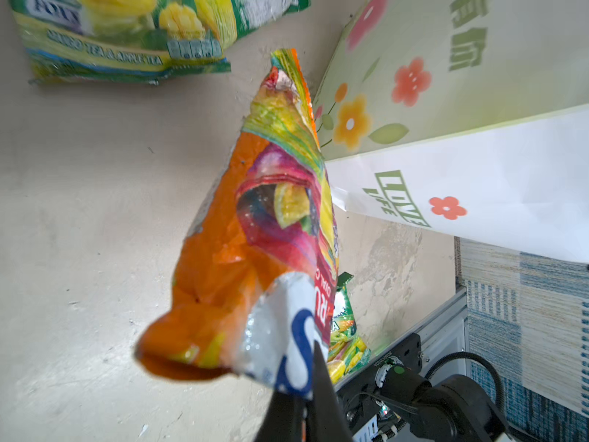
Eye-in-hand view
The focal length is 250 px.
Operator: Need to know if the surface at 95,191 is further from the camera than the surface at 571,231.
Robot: Yes
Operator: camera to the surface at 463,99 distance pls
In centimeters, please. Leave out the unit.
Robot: 13.4
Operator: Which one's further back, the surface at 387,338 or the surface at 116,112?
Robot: surface at 387,338
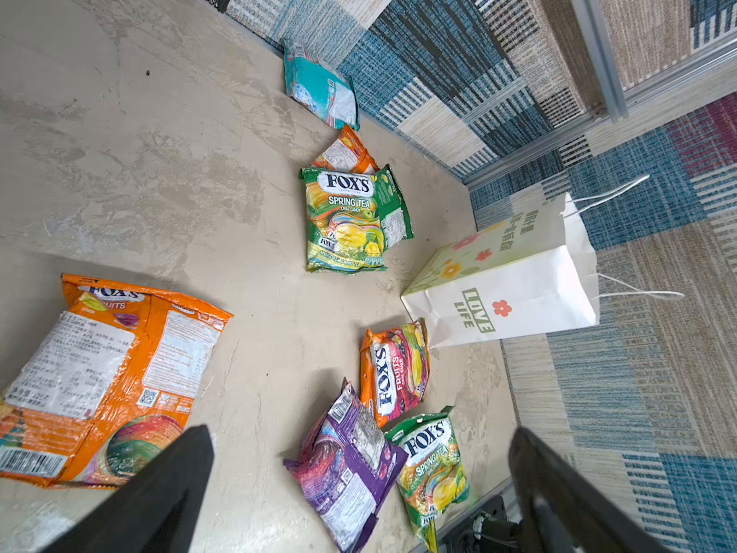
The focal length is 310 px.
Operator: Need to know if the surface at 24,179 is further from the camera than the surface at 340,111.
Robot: No
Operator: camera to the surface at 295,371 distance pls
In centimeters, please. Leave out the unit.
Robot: 37.9
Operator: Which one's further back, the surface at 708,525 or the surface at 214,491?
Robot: surface at 708,525
